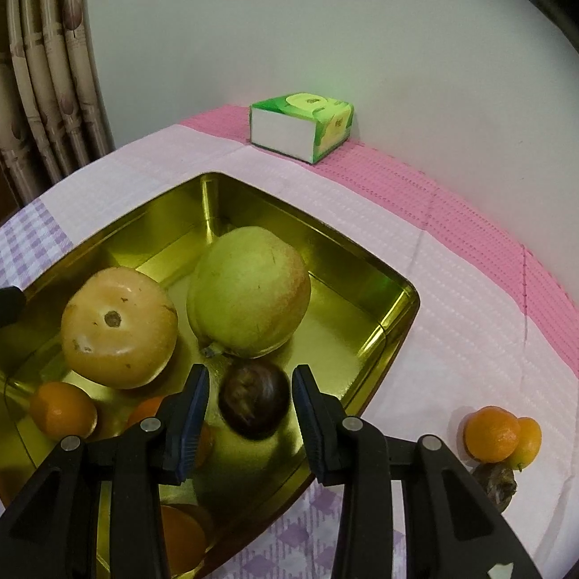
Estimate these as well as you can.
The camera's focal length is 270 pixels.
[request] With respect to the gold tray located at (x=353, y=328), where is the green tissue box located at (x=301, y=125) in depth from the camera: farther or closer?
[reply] Farther
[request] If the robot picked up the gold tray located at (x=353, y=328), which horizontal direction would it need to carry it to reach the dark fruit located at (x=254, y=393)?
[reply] Left
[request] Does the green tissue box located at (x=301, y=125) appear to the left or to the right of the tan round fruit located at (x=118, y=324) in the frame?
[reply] Right
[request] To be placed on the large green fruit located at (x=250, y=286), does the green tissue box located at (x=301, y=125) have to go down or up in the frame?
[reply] Down
